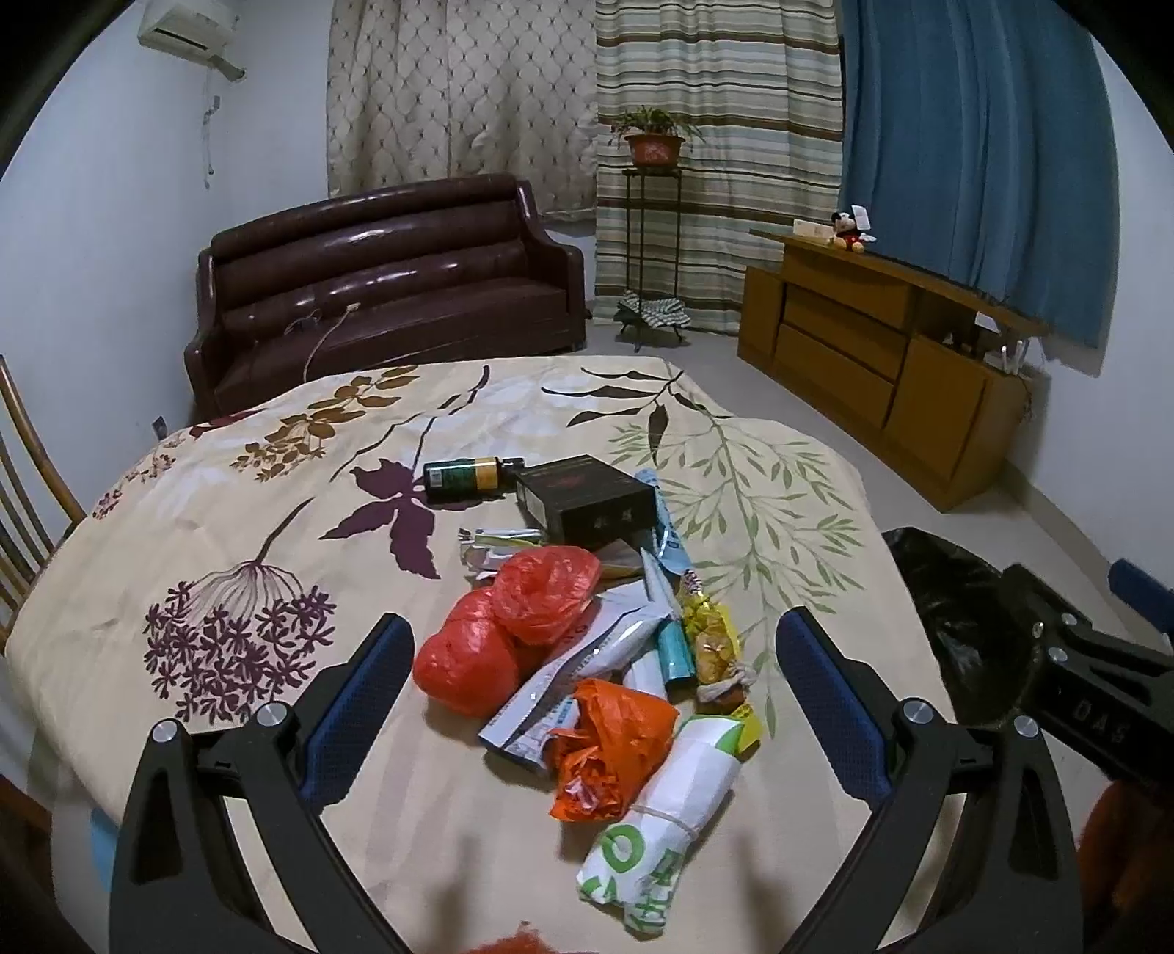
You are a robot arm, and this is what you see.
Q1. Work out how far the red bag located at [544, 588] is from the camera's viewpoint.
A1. 18.9 cm

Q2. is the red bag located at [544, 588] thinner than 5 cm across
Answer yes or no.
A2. yes

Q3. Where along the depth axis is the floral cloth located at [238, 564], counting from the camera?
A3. 24.0 cm

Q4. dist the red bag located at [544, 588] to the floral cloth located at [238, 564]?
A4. 23.3 cm

